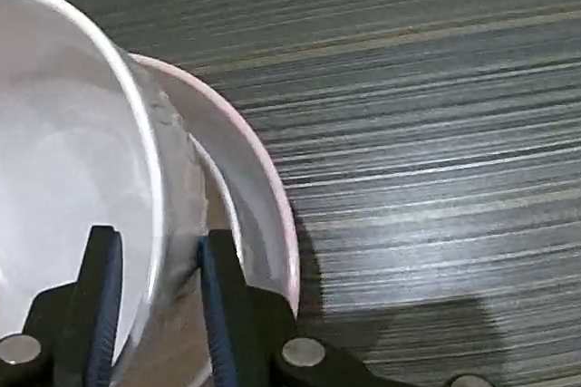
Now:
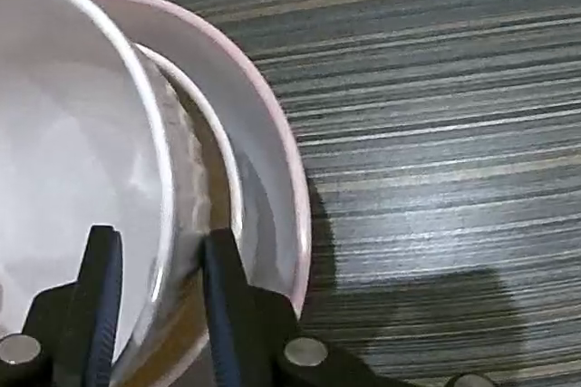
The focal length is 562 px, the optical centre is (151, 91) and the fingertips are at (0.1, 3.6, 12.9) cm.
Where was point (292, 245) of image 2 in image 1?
[284, 271]
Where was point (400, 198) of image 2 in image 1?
[384, 234]
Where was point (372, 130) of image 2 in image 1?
[359, 173]
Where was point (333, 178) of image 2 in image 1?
[320, 218]
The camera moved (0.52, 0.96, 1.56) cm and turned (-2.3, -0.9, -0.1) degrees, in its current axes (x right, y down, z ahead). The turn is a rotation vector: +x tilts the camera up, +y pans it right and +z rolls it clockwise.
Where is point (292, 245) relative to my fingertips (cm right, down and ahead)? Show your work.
Match in image 1: (284, 271)
Lens distortion: too large to triangulate
Depth ~ 12.2 cm
Right of the camera ~ 3.2 cm
Down from the camera ~ 3.5 cm
Offset = (right, down, depth) - fingertips = (3.2, 3.5, 12.2) - (0.1, 3.6, 12.9) = (3.1, -0.1, -0.7) cm
Between the fingers? maybe
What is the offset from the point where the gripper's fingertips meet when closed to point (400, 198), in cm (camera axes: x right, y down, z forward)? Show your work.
Match in image 1: (384, 234)
Lens distortion: too large to triangulate
Depth ~ 17.0 cm
Right of the camera ~ 8.2 cm
Down from the camera ~ 3.5 cm
Offset = (right, down, depth) - fingertips = (8.2, 3.5, 17.0) - (0.1, 3.6, 12.9) = (8.1, -0.1, 4.1) cm
Between the fingers? no
